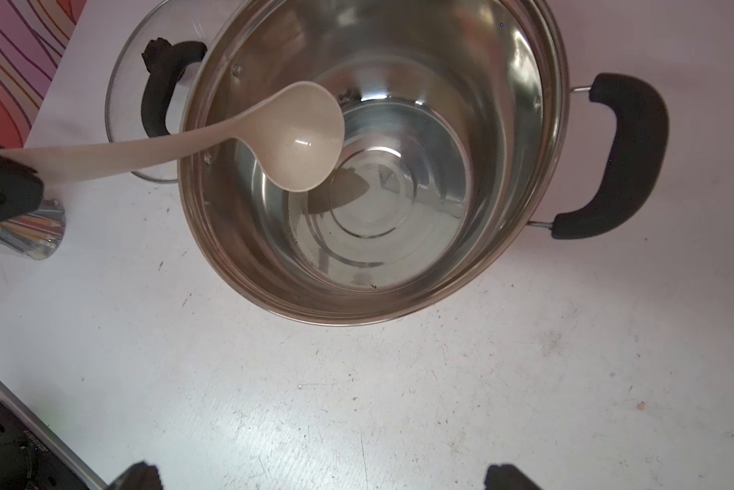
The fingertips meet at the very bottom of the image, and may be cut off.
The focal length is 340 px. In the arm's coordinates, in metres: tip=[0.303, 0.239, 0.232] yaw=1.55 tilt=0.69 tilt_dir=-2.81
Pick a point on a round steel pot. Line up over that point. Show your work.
Round steel pot: at (440, 67)
Spot straight below the gripper: (397, 398)
Gap right in the image ~ 0.048 m
Gap up in the image ~ 0.256 m
Image right, in the arm's axes = (cos(yaw), sin(yaw)) = (cos(1.55), sin(1.55)) = (0.021, 1.000)
Image up, in the arm's axes = (-sin(yaw), cos(yaw)) = (-1.000, 0.021)
Move = gap right * image right + gap up * image up = 0.048 * (0.021, 1.000) + 0.256 * (-1.000, 0.021) = (-0.255, 0.053) m
Goal = tip + move = (0.303, 0.239) + (-0.255, 0.053) = (0.048, 0.292) m
Length of the move = sqrt((-0.255)**2 + 0.053**2) = 0.260 m
Already lined up (within 0.02 m)? 0.260 >= 0.02, so no
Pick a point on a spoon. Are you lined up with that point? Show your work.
Spoon: at (293, 127)
Spot straight below the gripper: (397, 398)
Gap right in the image ~ -0.080 m
Gap up in the image ~ 0.221 m
Image right, in the arm's axes = (cos(yaw), sin(yaw)) = (cos(1.55), sin(1.55)) = (0.021, 1.000)
Image up, in the arm's axes = (-sin(yaw), cos(yaw)) = (-1.000, 0.021)
Move = gap right * image right + gap up * image up = -0.080 * (0.021, 1.000) + 0.221 * (-1.000, 0.021) = (-0.223, -0.075) m
Goal = tip + move = (0.303, 0.239) + (-0.223, -0.075) = (0.080, 0.164) m
Length of the move = sqrt((-0.223)**2 + (-0.075)**2) = 0.235 m
Lined up (within 0.02 m)? 0.235 >= 0.02, so no
